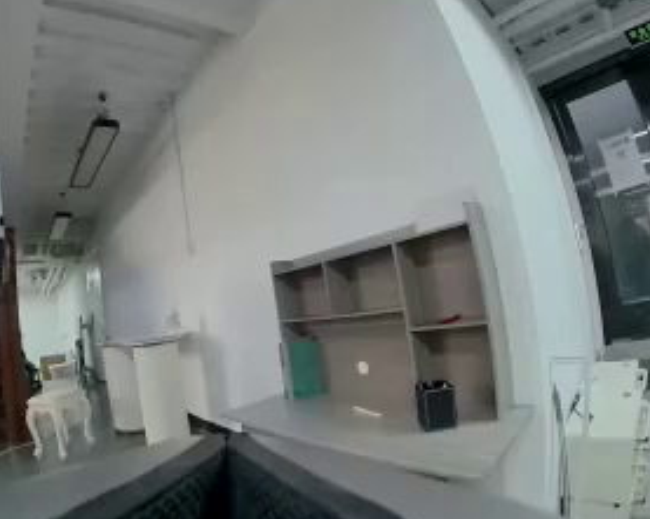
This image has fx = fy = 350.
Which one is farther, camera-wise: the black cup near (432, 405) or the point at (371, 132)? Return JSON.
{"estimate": "point at (371, 132)"}
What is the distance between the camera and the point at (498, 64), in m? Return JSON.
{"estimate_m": 1.581}
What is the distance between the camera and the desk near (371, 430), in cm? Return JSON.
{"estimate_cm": 101.9}
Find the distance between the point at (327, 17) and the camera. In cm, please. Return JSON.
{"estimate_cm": 142.5}
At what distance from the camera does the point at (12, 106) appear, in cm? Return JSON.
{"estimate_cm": 164.7}
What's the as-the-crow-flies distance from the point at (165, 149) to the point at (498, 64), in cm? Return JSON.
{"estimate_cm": 232.9}
